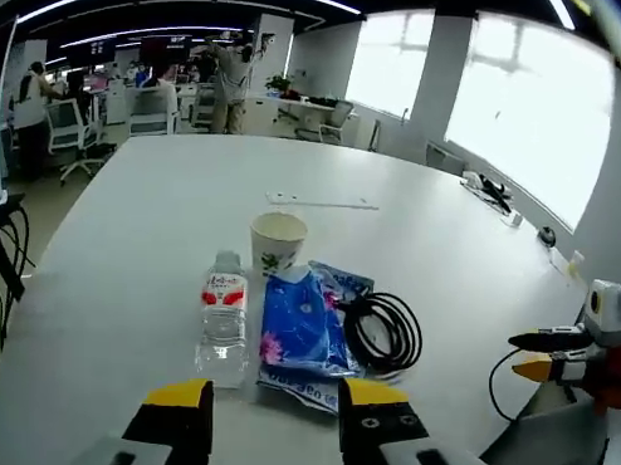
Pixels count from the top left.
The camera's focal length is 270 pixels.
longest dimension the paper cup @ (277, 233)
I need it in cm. 8.4 centimeters.
